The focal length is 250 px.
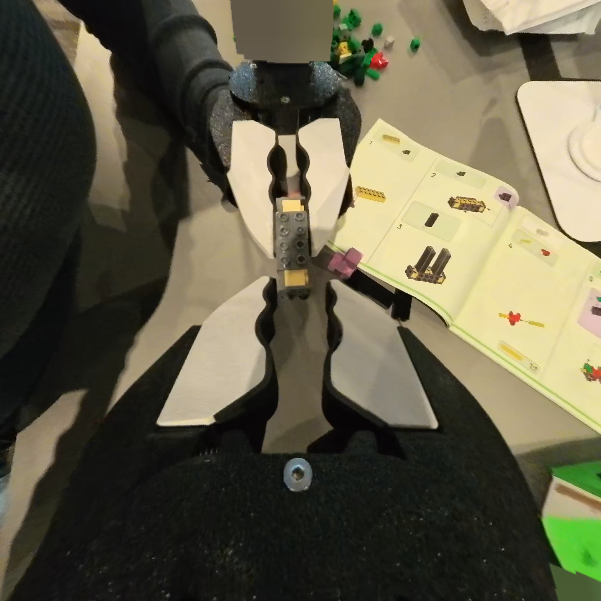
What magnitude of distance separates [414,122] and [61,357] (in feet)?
1.475

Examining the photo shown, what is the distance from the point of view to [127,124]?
276mm

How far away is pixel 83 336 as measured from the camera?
0.229 meters

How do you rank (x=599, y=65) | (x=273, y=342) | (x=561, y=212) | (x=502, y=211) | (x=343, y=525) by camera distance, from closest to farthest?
(x=343, y=525) < (x=273, y=342) < (x=502, y=211) < (x=561, y=212) < (x=599, y=65)

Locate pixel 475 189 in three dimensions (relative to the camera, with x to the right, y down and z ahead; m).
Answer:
(0.195, -0.123, 0.280)

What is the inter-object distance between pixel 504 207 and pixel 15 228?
407 millimetres

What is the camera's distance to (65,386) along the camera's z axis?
0.719ft

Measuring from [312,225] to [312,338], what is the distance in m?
0.137

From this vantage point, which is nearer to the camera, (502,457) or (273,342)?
(502,457)

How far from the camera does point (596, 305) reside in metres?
0.274

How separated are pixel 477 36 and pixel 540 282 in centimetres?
35.3

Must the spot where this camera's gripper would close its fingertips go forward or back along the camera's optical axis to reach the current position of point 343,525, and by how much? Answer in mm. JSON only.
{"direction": "back", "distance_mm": 100}

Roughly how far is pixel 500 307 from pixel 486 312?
17 mm

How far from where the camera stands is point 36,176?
0.142 m

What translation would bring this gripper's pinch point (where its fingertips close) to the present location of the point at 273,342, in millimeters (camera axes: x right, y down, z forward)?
(-26, 50, 98)

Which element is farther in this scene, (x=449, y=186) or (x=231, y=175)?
(x=449, y=186)

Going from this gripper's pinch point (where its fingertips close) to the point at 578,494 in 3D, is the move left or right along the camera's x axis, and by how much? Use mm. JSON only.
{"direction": "right", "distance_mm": 228}

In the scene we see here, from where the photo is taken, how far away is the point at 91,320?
232 mm

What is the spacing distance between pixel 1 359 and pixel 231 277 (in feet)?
0.591

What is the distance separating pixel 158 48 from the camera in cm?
22.1

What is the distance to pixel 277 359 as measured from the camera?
0.784 feet

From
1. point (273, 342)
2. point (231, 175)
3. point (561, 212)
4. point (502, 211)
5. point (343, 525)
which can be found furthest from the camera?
point (561, 212)

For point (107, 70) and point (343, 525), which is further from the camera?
point (107, 70)

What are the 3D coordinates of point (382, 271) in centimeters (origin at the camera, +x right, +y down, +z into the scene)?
(8.4, -2.9, 25.8)

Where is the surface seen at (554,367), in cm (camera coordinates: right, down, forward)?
(25.8, 6.8, 25.5)

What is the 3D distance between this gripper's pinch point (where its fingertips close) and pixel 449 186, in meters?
0.249

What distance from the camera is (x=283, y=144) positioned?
24.6 cm
